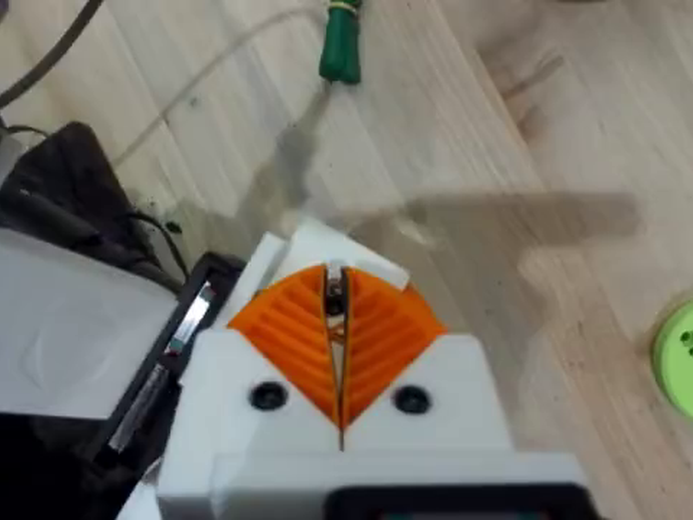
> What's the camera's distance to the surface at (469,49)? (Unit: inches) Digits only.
14.4
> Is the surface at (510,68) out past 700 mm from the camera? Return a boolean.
false
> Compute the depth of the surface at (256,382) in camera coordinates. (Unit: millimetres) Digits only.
145
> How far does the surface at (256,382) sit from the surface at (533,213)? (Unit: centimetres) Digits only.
28.1
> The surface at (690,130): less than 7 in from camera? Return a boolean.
false
